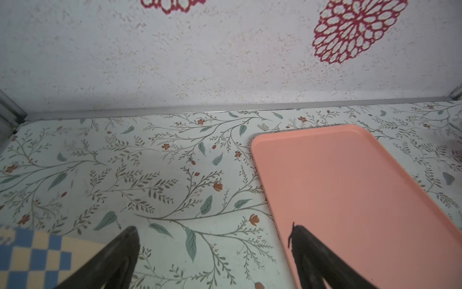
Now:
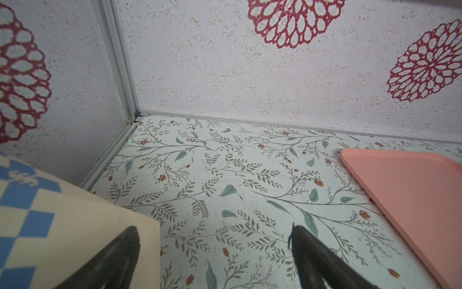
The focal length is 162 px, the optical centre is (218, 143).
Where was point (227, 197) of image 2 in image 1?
[102, 230]
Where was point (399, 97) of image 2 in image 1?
[328, 59]
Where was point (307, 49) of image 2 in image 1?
[205, 11]
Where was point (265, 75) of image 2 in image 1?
[163, 52]
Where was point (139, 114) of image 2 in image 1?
[24, 119]
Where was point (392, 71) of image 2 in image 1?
[316, 30]
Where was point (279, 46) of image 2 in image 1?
[165, 11]
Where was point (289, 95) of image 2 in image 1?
[203, 72]
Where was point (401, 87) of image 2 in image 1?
[329, 48]
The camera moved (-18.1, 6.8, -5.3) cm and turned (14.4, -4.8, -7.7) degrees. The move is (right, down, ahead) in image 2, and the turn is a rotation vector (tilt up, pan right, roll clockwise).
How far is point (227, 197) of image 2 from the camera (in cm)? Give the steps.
In image 1: (102, 230)
Lens distortion: small, but non-square pixels can throw off triangulation
Estimated depth ≈ 26.7 cm
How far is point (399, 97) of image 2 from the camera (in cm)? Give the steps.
In image 1: (328, 59)
Lens distortion: small, but non-square pixels can throw off triangulation
Estimated depth ≈ 42.8 cm
